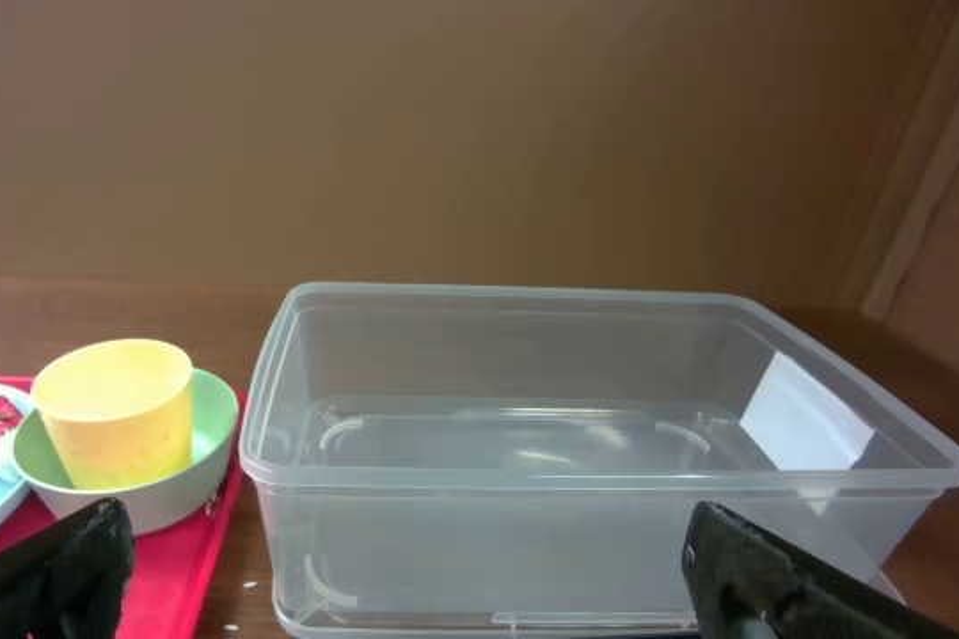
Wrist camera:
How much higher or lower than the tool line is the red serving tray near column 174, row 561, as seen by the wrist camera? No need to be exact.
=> Shift 17 cm down to line up.
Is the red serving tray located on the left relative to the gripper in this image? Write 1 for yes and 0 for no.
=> 1
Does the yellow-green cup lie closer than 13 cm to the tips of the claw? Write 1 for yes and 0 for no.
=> 0
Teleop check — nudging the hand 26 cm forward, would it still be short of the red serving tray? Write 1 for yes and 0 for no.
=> 0
